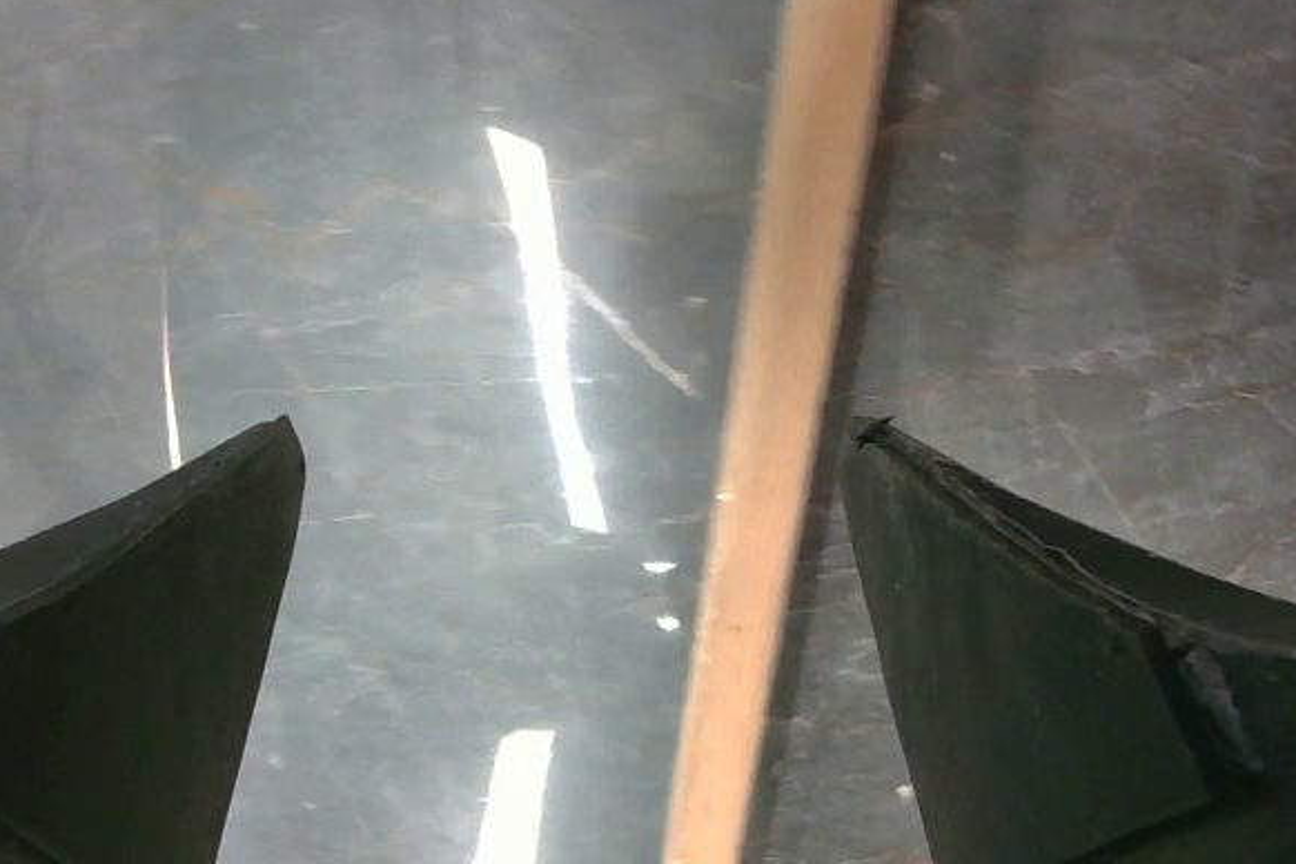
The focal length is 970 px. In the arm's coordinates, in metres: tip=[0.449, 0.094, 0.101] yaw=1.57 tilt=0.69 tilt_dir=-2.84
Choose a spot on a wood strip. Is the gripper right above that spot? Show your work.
Wood strip: pixel (829, 119)
Where the gripper would land: (661, 315)
Gap right in the picture ≈ 0.038 m
Gap up in the picture ≈ 0.048 m
Picture right, in the arm's axes = (cos(yaw), sin(yaw)) = (cos(1.57), sin(1.57)) = (0.001, 1.000)
Picture up, in the arm's axes = (-sin(yaw), cos(yaw)) = (-1.000, 0.001)
Move = gap right · picture right + gap up · picture up = 0.038 · (0.001, 1.000) + 0.048 · (-1.000, 0.001) = (-0.048, 0.038) m
Target = tip + move = (0.449, 0.094) + (-0.048, 0.038) = (0.401, 0.132) m
Distance to move = √((-0.048)² + 0.038²) = 0.061 m
Lined up (within 0.02 m)? 0.061 ≥ 0.02, so no
